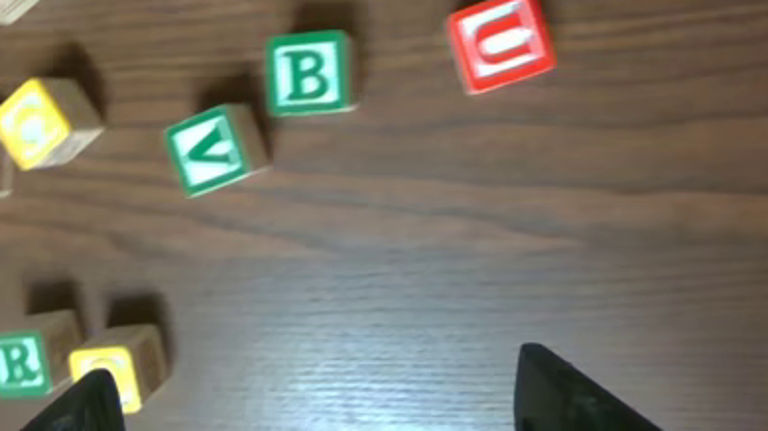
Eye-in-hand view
**relative to the green block at (308,58), is the yellow block at (32,128) left or right in the picture?
1) right
2) left**
2

**Moving 30 cm along the pointing direction, do the gripper's fingertips overshoot the green block at (308,58)?
1) No
2) Yes**
2

**On screen, must the yellow block at (32,128) move down or up to reach the green block at (308,58)?
1) up
2) down**
1

**Does forward motion of 50 cm put the gripper's fingertips on the near side of the point level with the yellow block at (32,128)?
1) No
2) Yes**
1

